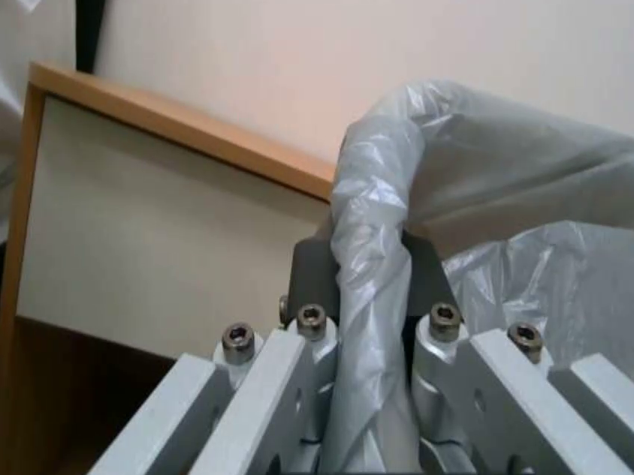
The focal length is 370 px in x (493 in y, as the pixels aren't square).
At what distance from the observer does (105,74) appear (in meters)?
0.59

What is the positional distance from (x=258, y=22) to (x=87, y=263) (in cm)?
41.5

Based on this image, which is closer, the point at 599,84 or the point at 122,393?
the point at 122,393

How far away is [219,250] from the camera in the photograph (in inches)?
12.90

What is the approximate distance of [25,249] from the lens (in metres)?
0.31

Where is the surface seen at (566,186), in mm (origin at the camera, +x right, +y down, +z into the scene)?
(97, -15, 141)

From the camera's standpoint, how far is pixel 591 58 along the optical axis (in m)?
0.68

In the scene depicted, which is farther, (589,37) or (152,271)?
(589,37)

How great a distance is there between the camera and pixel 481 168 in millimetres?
140

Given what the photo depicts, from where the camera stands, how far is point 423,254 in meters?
0.12

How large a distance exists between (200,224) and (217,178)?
0.03 m

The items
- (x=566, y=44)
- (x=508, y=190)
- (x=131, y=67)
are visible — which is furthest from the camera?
(x=566, y=44)

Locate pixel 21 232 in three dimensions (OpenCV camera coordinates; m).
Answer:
(-0.243, -0.003, 0.305)

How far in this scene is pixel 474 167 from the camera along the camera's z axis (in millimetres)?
141

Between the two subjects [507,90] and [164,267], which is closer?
[164,267]

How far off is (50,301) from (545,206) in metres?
0.37

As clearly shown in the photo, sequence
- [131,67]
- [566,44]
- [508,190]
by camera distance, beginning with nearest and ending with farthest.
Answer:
[508,190] < [131,67] < [566,44]

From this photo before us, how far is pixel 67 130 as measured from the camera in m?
0.30

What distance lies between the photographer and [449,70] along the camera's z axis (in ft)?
2.14

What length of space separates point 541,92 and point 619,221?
2.082 ft

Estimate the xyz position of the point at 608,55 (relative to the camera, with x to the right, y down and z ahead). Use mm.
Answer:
(553, -259, 679)

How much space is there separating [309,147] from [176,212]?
362mm

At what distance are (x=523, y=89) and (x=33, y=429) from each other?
819mm
